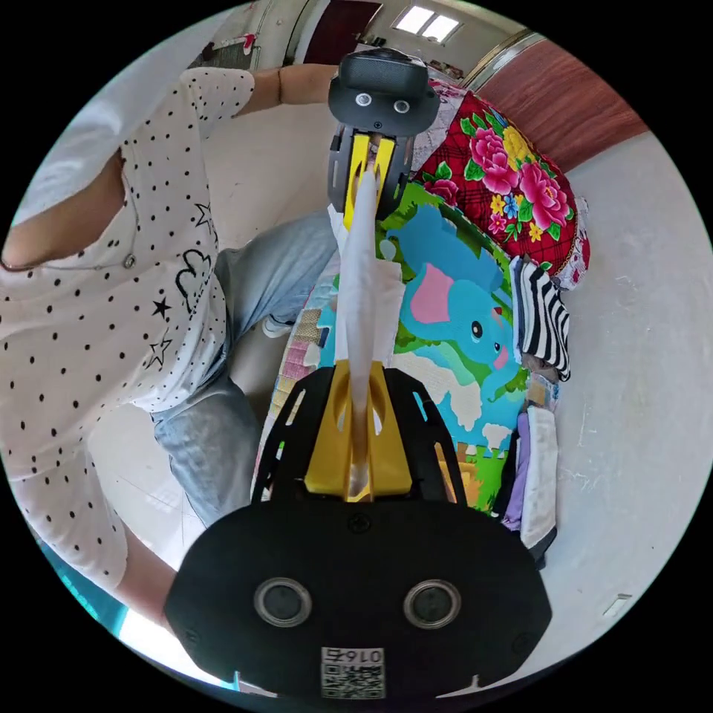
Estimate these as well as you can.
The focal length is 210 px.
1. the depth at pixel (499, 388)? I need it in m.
Approx. 0.62 m
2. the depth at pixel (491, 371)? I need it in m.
Approx. 0.61 m
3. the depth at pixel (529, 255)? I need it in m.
Approx. 0.65 m
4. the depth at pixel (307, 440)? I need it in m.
Approx. 0.07 m
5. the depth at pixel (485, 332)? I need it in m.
Approx. 0.62 m
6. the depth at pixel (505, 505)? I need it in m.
Approx. 0.55 m
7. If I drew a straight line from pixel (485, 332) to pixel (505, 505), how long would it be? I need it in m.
Approx. 0.64 m
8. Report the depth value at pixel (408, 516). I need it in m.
Approx. 0.05 m
